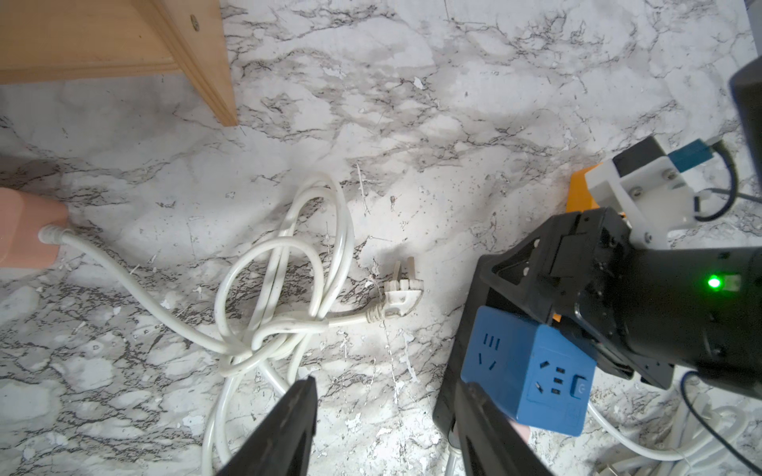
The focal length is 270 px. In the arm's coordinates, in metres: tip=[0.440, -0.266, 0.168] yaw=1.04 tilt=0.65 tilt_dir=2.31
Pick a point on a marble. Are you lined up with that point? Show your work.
Marble: pixel (451, 104)
Going straight down, the gripper lands at: (348, 328)
Error right in the picture ≈ 0.104 m
Error up in the picture ≈ 0.210 m
Picture right, in the arm's axes = (cos(yaw), sin(yaw)) = (cos(1.04), sin(1.04)) = (0.506, 0.862)
Picture up, in the arm's axes = (-sin(yaw), cos(yaw)) = (-0.862, 0.506)
Move = error right * picture right + error up * picture up = 0.104 * (0.506, 0.862) + 0.210 * (-0.862, 0.506) = (-0.128, 0.196) m
New position = tip + move = (0.440, -0.266) + (-0.128, 0.196) = (0.312, -0.070) m
Length of the move = sqrt((-0.128)^2 + 0.196^2) = 0.234 m
Lined up (within 0.02 m)? 0.234 >= 0.02, so no
